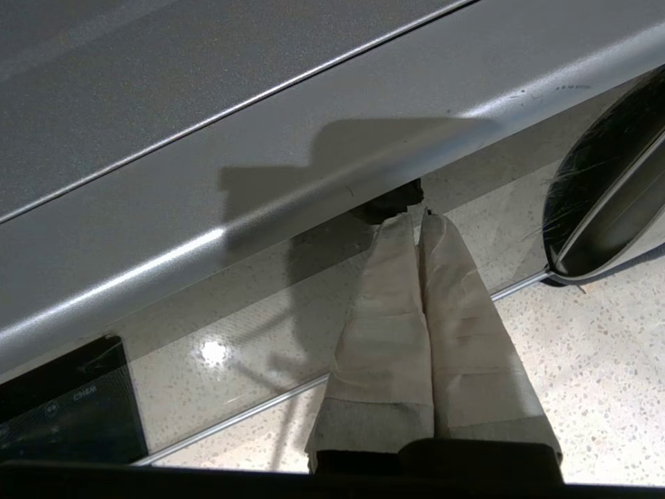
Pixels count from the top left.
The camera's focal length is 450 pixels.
Q: How much distance separates the camera from the point at 596,384? Reply in plain English.
A: 309 mm from the camera.
Q: Find which of the point at 27,56 and the point at 636,376 lies farther from the camera. Reply in plain English.
A: the point at 636,376
Q: Measure how far the point at 636,376 and the point at 632,421 are from each other. Reply in plain English.
A: They're about 32 mm apart.
Q: What's the depth to the point at 597,400? Reply in plain English.
A: Roughly 306 mm.
